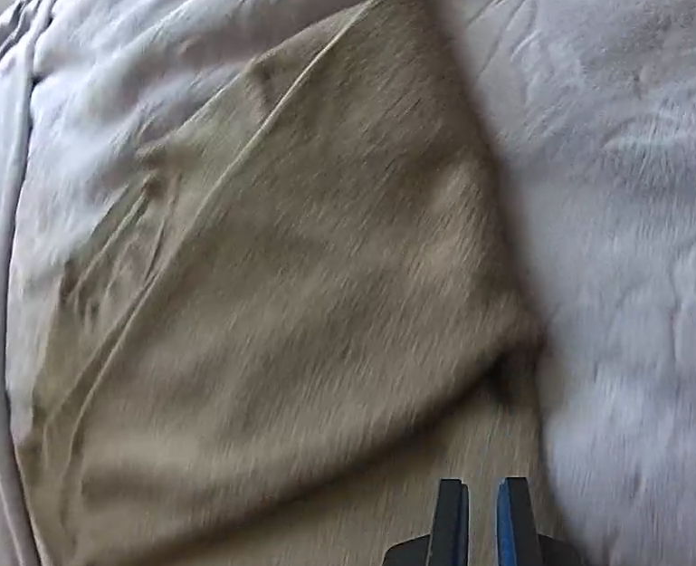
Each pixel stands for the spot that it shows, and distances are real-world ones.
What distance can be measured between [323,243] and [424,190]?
4.5cm

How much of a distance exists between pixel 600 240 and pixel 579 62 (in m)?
0.06

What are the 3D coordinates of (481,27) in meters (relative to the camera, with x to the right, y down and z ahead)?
(0.042, -0.091, 0.177)

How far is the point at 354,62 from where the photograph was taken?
20.8 centimetres

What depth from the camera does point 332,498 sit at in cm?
18.2

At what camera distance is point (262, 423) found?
21.2cm

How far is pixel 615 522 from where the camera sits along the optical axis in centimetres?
11.5

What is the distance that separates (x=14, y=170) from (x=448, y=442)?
74.4cm

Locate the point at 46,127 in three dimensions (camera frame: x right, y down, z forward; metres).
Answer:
(-0.379, -0.197, 0.598)

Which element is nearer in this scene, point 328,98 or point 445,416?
point 445,416

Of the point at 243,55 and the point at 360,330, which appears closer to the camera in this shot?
the point at 360,330

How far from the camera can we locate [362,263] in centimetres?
19.2

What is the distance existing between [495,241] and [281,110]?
11.6cm

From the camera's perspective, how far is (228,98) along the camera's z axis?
0.27 m

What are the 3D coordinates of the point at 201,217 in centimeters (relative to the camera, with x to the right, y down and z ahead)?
(-7.1, -3.2, 26.0)

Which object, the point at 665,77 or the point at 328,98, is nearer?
the point at 665,77

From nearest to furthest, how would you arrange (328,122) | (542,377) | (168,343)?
(542,377), (328,122), (168,343)

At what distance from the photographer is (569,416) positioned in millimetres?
133

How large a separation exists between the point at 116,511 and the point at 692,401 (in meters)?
0.30

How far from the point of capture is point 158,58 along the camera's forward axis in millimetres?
325

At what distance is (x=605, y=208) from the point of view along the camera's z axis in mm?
139

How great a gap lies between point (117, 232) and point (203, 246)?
119 mm

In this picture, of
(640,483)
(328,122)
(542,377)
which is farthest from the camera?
(328,122)
